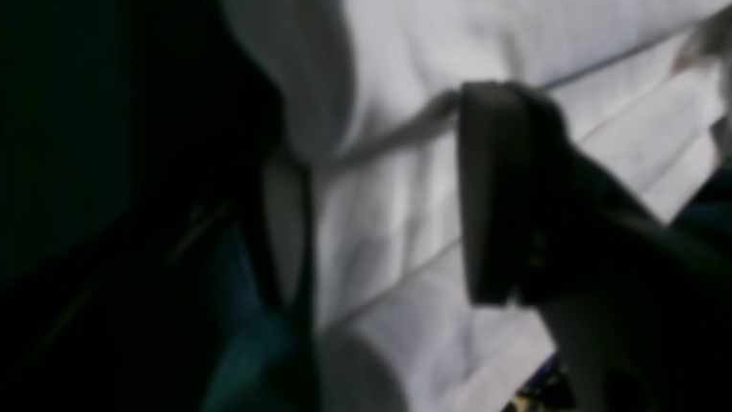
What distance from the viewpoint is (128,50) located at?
3.09 inches

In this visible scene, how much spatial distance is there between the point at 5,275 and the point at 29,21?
3.5cm

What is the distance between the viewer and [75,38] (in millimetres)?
74

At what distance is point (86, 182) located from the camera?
3.14 inches

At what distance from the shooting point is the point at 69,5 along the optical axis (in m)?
0.072

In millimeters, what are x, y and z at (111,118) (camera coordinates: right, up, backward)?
(-38, 13, -80)

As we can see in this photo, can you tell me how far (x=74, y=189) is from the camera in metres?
0.079

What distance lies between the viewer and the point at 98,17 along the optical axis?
75mm

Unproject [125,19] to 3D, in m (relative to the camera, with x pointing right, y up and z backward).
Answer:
(-0.035, 0.027, -0.077)

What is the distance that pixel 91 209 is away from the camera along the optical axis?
8.0 centimetres

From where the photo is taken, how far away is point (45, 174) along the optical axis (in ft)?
0.251

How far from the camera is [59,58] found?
7.3cm

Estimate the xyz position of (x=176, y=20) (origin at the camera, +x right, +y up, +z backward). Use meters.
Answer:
(-0.029, 0.029, -0.082)
